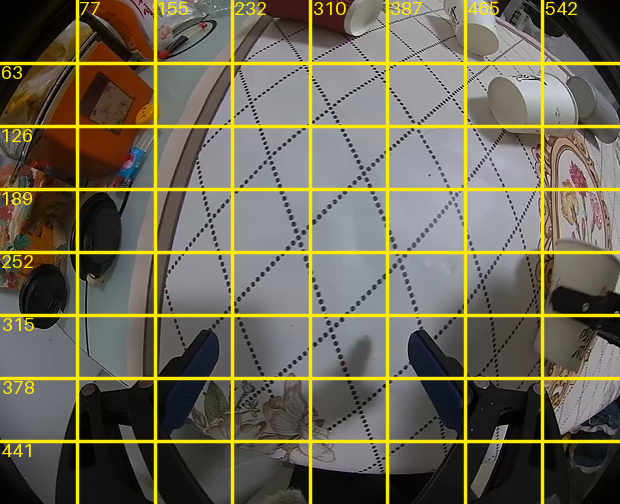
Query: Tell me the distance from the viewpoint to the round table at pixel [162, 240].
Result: 0.143 meters.
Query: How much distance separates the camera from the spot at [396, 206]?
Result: 0.127 meters.
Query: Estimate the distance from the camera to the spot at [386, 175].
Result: 0.129 meters.
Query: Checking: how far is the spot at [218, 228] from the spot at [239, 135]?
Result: 0.066 meters.
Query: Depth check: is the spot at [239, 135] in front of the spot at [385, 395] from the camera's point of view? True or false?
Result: False.
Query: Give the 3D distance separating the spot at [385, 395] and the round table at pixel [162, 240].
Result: 0.178 meters.
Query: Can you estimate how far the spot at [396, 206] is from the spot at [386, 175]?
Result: 0.019 meters.
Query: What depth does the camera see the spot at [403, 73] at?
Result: 0.131 meters.
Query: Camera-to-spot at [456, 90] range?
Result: 0.126 meters.
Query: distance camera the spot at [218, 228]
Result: 0.139 meters.
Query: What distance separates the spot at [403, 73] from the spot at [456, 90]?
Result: 0.046 meters.
